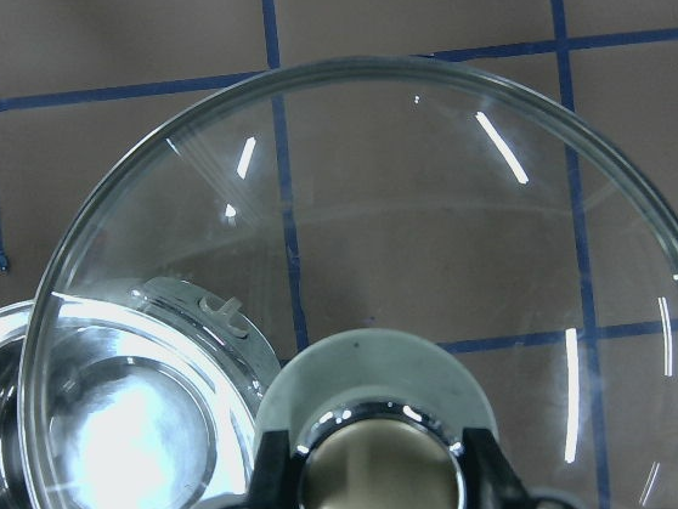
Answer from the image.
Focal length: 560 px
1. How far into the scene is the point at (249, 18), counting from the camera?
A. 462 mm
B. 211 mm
A. 462 mm
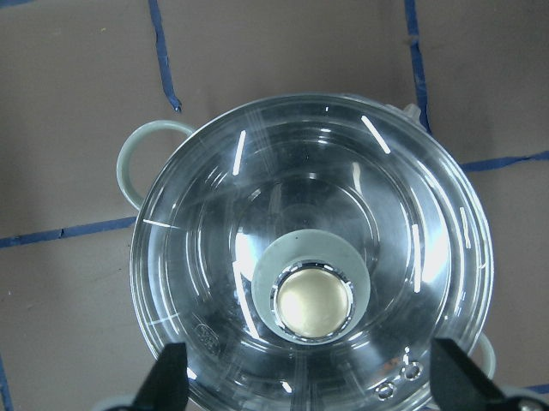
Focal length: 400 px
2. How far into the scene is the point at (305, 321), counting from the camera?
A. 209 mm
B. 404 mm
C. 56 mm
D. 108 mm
A. 209 mm
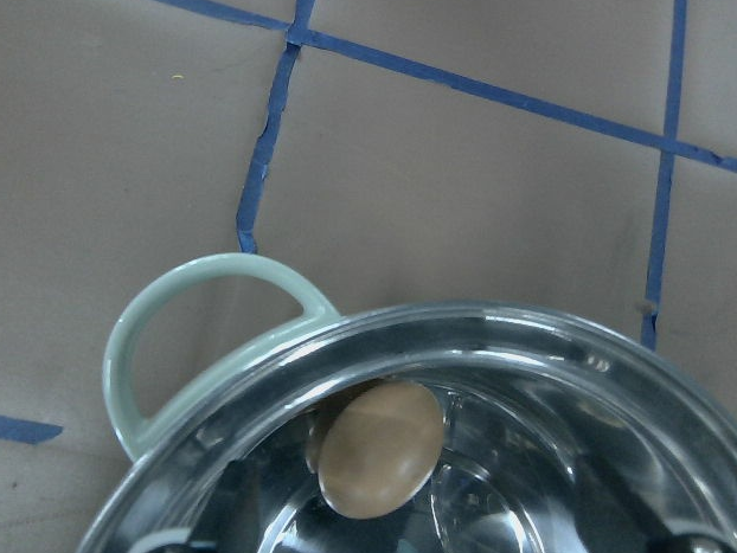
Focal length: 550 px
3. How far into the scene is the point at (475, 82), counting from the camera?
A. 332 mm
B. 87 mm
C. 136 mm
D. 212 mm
A. 332 mm
